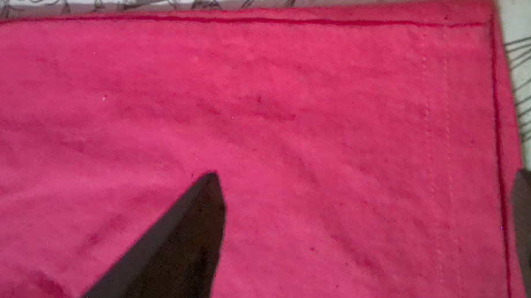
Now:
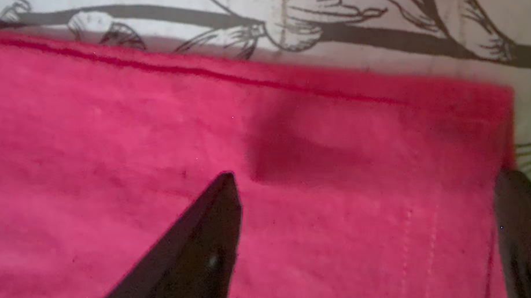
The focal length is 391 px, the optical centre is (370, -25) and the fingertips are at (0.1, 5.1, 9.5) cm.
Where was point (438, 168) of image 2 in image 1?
[444, 71]
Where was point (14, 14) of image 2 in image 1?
out of view
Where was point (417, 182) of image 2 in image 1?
[429, 84]
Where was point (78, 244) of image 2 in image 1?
[193, 161]
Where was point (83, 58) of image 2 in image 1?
[181, 20]
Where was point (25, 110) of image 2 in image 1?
[147, 66]
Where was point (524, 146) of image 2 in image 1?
[512, 43]
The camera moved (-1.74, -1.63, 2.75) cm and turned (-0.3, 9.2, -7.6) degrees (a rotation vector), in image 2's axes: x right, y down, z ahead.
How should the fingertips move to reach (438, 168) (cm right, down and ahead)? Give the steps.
Same point in image 1: (444, 71)
Lens distortion: small
Corrected for the turn = (444, 71) rotated by (0.3, -9.2, 7.6) degrees = (368, 72)
Parallax in y = 72 - 168 = -96 px
Pixels from centre = 72 - (-25) = 97 px
Depth = (focal length * move down - pixels from centre * move ahead) / parallax = (391 * (-1.63) - 97 * 2.75) / (-96) = (-637.33 - 266.75) / (-96) = -904.08 / (-96) = 9.4 cm
Right of the camera ~ 1.6 cm
Down from the camera ~ 4.3 cm
From the fingertips = (right, down, depth) - fingertips = (1.6, 4.3, 9.4) - (0.1, 5.1, 9.5) = (1.5, -0.8, -0.1) cm
If I closed now, would that point be between the fingertips? yes
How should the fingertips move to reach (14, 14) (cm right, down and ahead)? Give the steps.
Same point in image 1: out of view, so can't triangulate
Estimated depth ~ 10.6 cm
Right of the camera = (x - centre x) * depth / focal length = (14 - 370) * 10.6 / 391 = -9.7 cm
Down from the camera = (y - centre y) * depth / focal length = (14 - (-25)) * 10.6 / 391 = 1.1 cm
From the fingertips = (right, down, depth) - fingertips = (-9.7, 1.1, 10.6) - (0.1, 5.1, 9.5) = (-9.8, -4.0, 1.1) cm
If I closed now, would that point be between the fingertips? no
